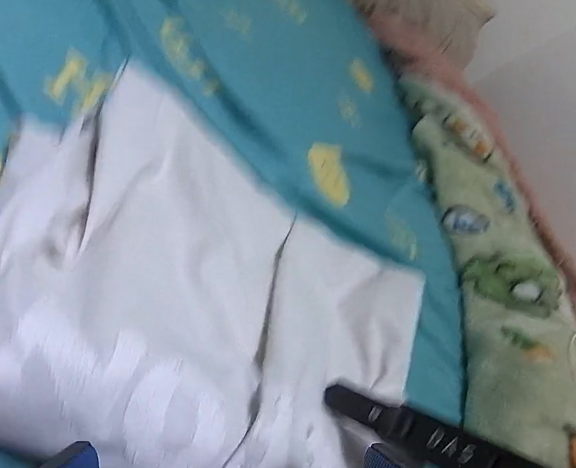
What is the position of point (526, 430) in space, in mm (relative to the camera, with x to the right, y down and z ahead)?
(266, 197, 458)

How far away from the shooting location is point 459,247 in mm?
744

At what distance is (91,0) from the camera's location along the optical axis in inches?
13.36

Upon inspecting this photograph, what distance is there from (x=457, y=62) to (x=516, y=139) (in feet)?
0.872

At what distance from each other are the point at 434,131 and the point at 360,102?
0.192 meters

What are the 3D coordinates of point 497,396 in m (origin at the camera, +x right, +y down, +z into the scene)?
(0.248, 0.175, 0.511)

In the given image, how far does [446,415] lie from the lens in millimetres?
510

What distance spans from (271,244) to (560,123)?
3.941 feet

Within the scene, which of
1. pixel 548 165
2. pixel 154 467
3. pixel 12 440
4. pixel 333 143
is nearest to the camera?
pixel 12 440

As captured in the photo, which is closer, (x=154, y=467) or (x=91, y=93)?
(x=154, y=467)

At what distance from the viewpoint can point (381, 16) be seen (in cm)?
106.2

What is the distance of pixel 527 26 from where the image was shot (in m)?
1.301

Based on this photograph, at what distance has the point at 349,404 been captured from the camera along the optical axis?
23.1 cm

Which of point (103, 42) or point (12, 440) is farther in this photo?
point (103, 42)

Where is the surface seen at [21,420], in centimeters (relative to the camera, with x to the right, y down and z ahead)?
(-9.2, 6.1, 14.2)

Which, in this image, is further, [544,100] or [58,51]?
[544,100]

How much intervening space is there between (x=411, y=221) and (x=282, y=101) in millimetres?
290

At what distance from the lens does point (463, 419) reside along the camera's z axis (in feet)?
1.739

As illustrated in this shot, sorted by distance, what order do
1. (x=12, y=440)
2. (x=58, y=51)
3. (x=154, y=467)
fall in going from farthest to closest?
(x=58, y=51) → (x=154, y=467) → (x=12, y=440)

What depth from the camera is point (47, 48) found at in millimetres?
281

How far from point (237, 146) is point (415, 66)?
0.749m

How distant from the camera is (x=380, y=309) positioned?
0.335 meters

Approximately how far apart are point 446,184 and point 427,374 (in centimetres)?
38.1
